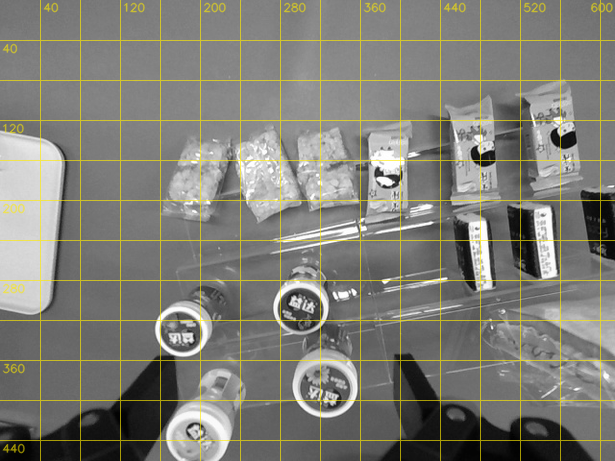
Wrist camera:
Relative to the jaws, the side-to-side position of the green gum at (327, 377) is 2.2 centimeters right.
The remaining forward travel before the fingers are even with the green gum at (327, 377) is 14.0 centimeters.
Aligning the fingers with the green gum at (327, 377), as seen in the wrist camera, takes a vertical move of 8.6 centimeters down.
